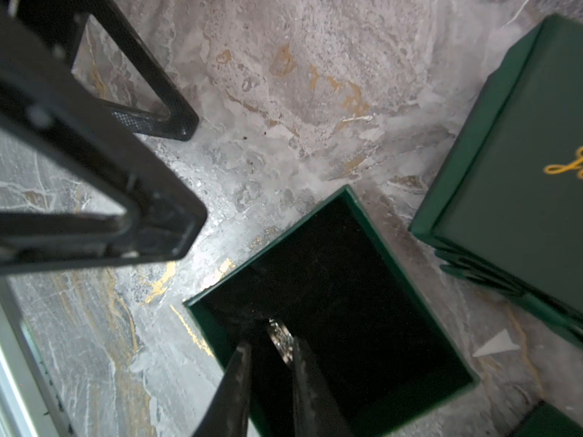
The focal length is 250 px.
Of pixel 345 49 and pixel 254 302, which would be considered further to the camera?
pixel 345 49

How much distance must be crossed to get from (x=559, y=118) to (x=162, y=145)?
6.70 inches

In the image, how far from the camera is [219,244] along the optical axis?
0.429 feet

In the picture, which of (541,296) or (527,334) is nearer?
(541,296)

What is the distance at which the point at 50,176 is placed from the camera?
0.138 metres

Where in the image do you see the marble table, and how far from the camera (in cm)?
(316, 95), 13.0 cm

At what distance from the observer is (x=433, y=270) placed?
0.125 m

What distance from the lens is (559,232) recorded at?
89 mm

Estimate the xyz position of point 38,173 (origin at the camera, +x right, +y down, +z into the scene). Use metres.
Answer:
(-0.156, -0.026, 0.139)

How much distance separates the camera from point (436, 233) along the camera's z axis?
93 mm

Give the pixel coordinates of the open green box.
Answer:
(347,299)

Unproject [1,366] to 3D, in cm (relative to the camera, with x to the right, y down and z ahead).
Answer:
(-18.0, 8.6, 13.9)

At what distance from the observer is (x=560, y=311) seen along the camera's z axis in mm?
92

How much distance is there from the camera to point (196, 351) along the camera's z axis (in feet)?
0.428

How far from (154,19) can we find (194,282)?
0.470ft

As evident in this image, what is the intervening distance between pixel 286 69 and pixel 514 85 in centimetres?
9.5

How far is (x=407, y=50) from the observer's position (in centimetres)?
12.8

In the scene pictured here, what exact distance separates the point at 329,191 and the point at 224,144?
0.203 ft
